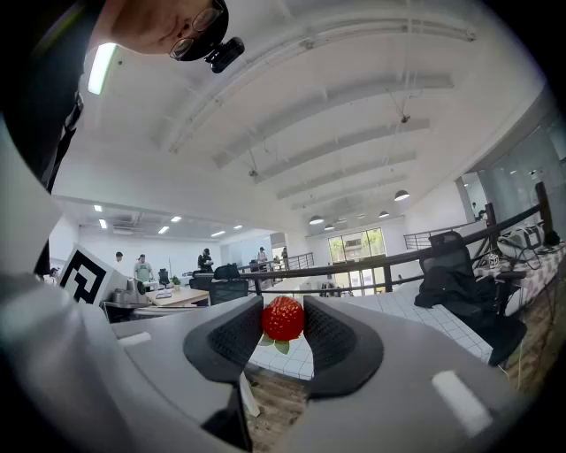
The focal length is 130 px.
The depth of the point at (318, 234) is 6.4 metres.
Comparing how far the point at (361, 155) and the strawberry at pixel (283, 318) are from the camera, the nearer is the strawberry at pixel (283, 318).
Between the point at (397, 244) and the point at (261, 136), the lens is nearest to the point at (261, 136).
